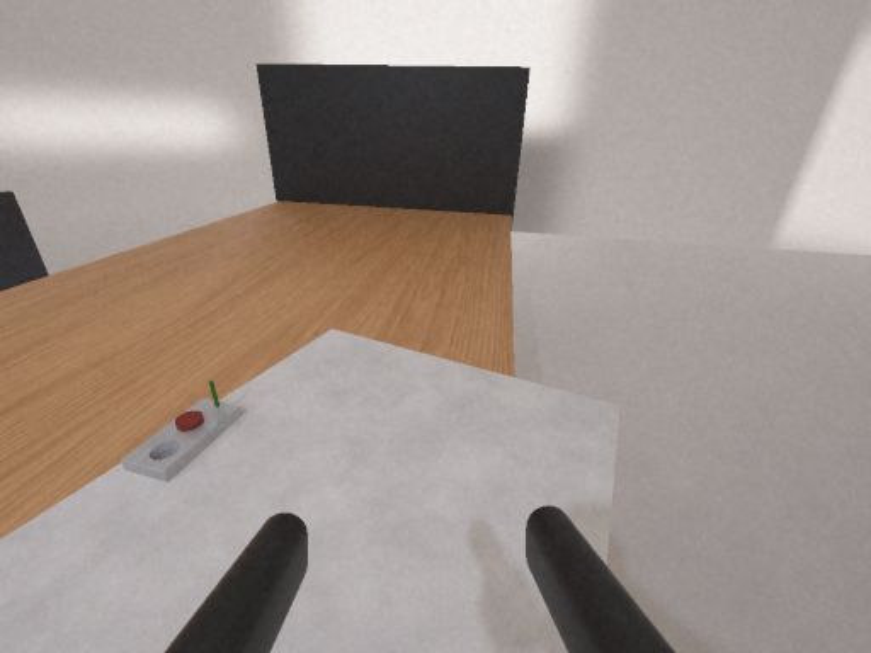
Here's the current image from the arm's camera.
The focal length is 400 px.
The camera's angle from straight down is 63°.
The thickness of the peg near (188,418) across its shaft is 3 cm.
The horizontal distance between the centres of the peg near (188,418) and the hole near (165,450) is 4 cm.
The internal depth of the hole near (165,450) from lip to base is 1 cm.
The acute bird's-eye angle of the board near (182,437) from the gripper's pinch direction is 72°.
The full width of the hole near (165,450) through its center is 3 cm.
